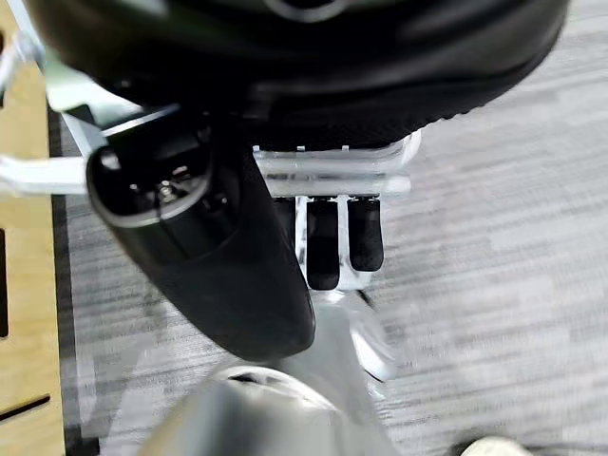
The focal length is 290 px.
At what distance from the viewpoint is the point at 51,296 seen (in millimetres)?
600

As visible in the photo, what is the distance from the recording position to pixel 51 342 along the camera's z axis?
57.6 cm

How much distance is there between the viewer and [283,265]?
0.236ft

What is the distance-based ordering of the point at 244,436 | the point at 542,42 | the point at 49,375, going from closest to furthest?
the point at 542,42 < the point at 244,436 < the point at 49,375

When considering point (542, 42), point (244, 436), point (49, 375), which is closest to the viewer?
point (542, 42)

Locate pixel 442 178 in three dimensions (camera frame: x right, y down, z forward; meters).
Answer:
(0.333, -0.139, 0.684)

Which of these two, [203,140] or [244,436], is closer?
[203,140]

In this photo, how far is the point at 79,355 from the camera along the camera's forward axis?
0.659 metres

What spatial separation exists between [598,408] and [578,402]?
4.4 centimetres

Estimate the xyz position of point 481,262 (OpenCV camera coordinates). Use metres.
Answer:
(0.400, 0.059, 0.643)

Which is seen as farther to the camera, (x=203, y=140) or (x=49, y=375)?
(x=49, y=375)

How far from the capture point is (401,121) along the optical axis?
6.1 centimetres

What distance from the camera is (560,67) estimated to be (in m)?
0.715

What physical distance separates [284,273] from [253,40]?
4.9cm

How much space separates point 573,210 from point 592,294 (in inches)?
7.39

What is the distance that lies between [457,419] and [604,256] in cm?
48.3

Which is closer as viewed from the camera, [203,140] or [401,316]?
[203,140]

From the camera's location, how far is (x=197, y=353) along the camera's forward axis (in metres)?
0.647

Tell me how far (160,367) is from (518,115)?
1.031m

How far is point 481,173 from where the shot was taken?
0.680m

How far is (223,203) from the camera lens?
0.172 feet

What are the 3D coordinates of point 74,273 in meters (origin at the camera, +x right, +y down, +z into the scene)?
(-0.549, 0.089, 0.695)

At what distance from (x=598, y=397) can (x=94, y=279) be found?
1.137m
